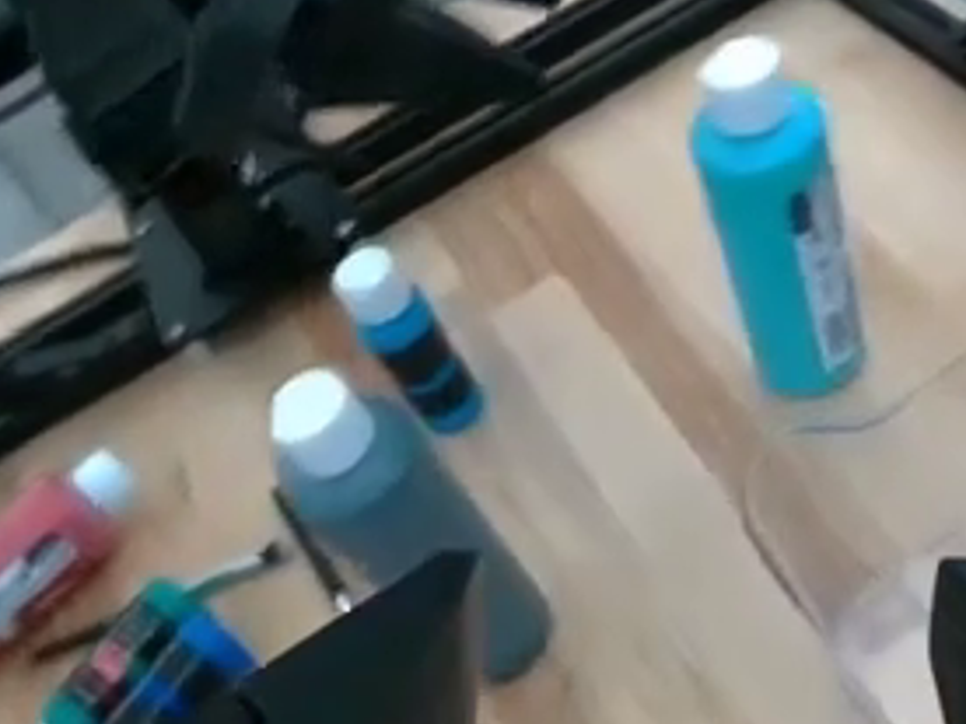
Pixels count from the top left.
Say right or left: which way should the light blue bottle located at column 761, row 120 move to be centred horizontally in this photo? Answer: left
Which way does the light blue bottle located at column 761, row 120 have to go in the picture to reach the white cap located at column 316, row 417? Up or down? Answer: down
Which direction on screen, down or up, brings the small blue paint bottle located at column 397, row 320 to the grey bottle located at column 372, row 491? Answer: down
